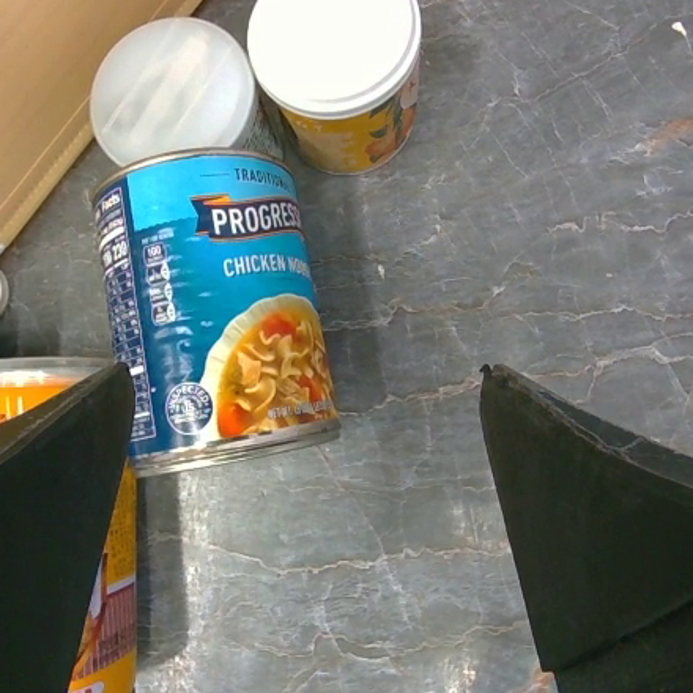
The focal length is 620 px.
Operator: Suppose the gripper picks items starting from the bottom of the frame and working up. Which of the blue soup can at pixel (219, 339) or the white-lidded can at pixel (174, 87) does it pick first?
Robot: the blue soup can
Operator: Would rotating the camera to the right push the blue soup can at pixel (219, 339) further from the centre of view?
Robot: yes
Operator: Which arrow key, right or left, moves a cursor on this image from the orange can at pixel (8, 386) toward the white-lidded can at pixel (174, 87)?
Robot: right
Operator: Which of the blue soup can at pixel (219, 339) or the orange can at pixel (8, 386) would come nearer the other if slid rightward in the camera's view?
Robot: the orange can
